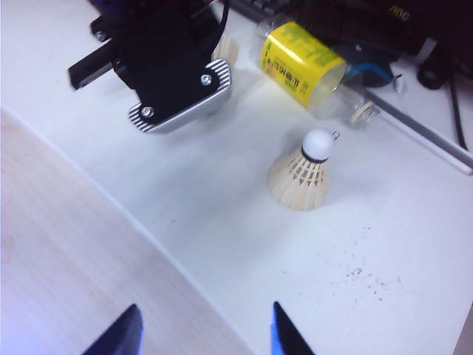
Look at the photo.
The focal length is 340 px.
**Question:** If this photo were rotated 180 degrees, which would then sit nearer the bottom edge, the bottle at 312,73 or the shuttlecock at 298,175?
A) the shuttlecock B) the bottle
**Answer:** B

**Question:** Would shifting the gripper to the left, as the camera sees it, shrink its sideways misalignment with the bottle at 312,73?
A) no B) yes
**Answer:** A

